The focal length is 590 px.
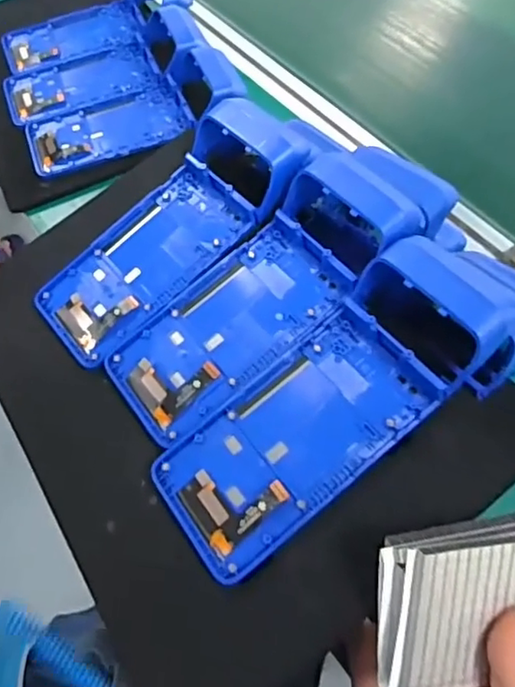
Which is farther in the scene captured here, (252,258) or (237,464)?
(252,258)

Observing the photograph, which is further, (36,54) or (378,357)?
(36,54)

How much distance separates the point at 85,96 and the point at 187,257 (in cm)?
30.4

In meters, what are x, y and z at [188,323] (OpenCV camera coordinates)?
(-0.050, -0.016, 0.417)

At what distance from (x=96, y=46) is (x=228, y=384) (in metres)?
0.482

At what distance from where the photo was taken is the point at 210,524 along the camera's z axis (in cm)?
36.6

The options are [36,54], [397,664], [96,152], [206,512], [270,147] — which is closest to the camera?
[397,664]

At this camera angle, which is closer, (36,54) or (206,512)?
(206,512)

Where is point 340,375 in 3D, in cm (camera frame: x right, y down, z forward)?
(5.0, 1.6, 39.0)

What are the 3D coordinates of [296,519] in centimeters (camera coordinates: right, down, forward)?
(1.9, 9.4, 35.8)

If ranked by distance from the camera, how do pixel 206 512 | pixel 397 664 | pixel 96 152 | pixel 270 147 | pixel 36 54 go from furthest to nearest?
pixel 36 54 > pixel 96 152 > pixel 270 147 > pixel 206 512 > pixel 397 664

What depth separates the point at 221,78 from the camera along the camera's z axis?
1.832 feet

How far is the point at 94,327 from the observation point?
1.401ft

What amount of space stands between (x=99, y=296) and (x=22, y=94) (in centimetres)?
32.5

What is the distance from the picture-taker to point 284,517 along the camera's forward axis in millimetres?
360

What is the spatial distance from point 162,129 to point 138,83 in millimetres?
83

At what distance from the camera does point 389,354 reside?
0.390 metres

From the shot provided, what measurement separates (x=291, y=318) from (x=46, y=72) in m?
0.450

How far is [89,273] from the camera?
440 millimetres

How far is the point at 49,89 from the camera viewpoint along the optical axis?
61.1 cm

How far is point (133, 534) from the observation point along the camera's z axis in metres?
0.377

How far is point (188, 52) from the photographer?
1.911ft

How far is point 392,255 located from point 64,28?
21.24 inches
